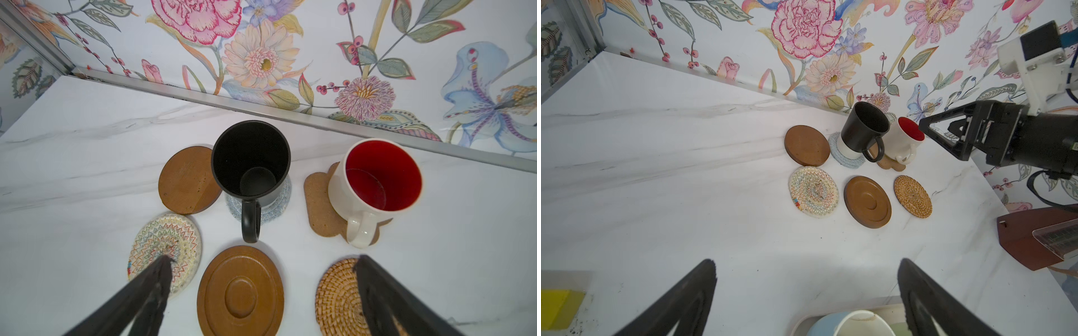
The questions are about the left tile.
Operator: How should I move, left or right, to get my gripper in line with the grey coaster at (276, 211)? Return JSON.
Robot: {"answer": "right"}
